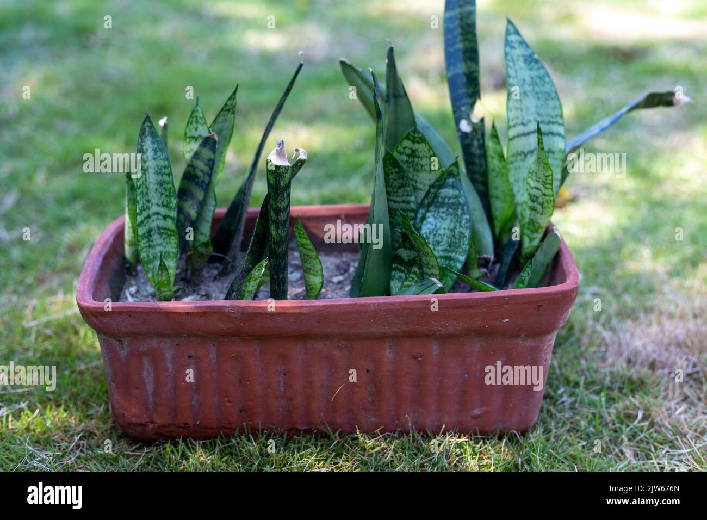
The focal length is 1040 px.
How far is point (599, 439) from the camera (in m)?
1.014
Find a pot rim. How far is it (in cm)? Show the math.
Position in the image: (303, 306)
Edges: (80, 278), (578, 282)
Apparent span = sqrt((578 - 80)^2 + (282 - 278)^2) = 498 px
Actual span: about 43.8 cm
Distance = focal length * actual span / apparent span = 1040 * 43.8 / 498 = 91.5 cm
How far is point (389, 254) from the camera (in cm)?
99.0
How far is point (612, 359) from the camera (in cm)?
112.6
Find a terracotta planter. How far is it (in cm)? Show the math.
Position in the image: (320, 353)
Edges: (101, 350), (550, 353)
Apparent span = sqrt((550 - 101)^2 + (353 - 350)^2) = 449 px
Actual span: about 41.1 cm
Distance = focal length * actual span / apparent span = 1040 * 41.1 / 449 = 95.2 cm
